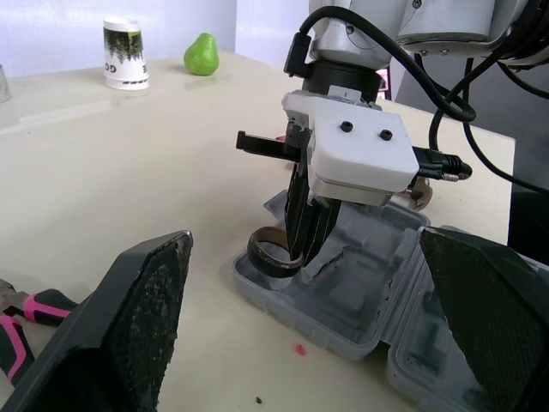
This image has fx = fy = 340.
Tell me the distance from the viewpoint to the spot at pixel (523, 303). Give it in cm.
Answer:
6.1 cm
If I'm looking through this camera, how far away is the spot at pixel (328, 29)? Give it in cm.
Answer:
18.7 cm
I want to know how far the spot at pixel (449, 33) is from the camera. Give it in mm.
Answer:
184 mm
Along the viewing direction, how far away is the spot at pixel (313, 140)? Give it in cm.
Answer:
15.8 cm
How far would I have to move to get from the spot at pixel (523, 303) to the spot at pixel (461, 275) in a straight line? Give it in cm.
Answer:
2.1 cm
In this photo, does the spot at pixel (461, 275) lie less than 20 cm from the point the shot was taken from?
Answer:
yes
